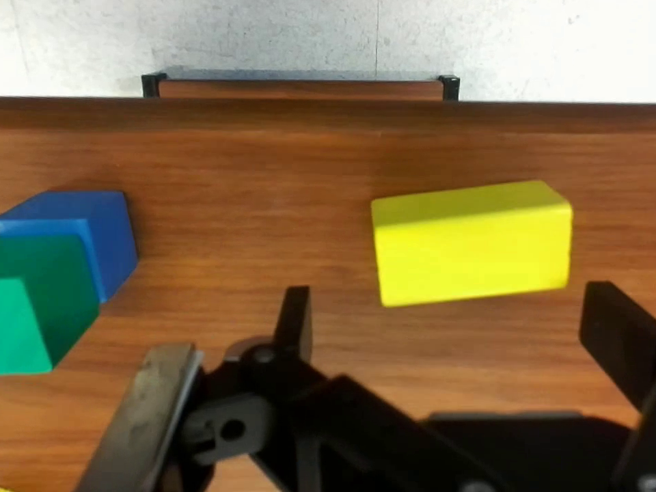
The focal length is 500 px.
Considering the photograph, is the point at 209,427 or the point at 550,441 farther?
the point at 209,427

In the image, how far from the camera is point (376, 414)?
87 millimetres

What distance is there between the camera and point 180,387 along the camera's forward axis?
0.339 ft

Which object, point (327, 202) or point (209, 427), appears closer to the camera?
point (209, 427)

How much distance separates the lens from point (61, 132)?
17.6cm

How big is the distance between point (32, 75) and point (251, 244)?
0.959 meters

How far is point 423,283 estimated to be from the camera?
159 mm

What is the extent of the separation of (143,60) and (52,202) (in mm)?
855

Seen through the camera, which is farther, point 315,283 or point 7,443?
point 7,443

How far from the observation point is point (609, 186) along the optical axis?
172 millimetres

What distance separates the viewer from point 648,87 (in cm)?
88.4

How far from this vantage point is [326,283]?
193 mm

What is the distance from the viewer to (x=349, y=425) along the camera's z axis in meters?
0.084

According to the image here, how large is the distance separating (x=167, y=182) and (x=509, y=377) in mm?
156

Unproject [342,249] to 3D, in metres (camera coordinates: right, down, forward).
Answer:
(0.005, 0.001, 0.187)

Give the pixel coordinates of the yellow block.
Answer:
(474, 240)

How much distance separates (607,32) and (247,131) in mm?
918

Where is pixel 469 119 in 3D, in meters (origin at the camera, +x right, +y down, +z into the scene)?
(0.048, -0.043, 0.169)
